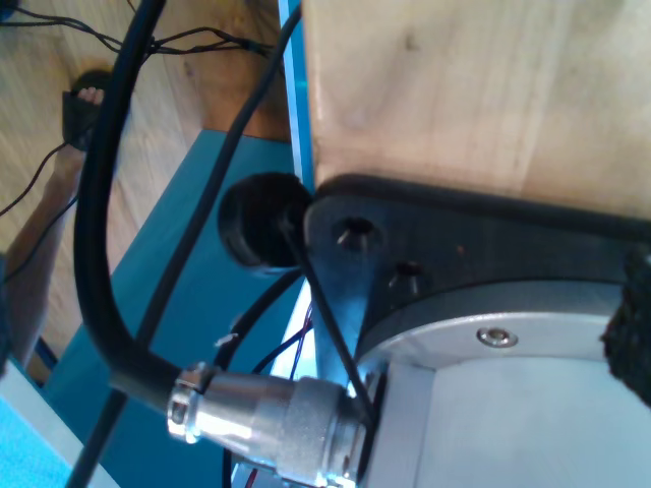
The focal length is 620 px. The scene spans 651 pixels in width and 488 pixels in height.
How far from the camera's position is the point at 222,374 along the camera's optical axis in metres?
0.160

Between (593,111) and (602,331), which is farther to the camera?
(602,331)

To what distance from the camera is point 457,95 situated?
108 millimetres

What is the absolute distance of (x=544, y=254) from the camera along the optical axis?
0.407 ft

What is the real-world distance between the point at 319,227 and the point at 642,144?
64 millimetres

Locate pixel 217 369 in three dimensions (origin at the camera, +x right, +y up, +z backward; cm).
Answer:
(-2.8, -3.2, -16.5)

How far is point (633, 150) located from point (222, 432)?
109 millimetres

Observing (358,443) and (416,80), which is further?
(358,443)

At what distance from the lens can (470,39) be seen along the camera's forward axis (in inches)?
3.94

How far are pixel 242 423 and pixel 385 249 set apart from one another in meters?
0.056

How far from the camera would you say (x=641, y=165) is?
10.9 centimetres

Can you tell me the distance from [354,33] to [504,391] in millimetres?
78

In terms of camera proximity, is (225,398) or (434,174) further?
(225,398)

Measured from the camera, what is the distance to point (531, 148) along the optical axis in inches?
4.45

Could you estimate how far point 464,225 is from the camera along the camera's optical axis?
0.408 ft

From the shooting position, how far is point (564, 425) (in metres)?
0.121

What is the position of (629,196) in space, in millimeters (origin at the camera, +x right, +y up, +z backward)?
(56, 9, -115)

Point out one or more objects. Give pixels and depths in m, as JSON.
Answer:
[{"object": "connector", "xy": [270, 417], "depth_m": 0.151}]
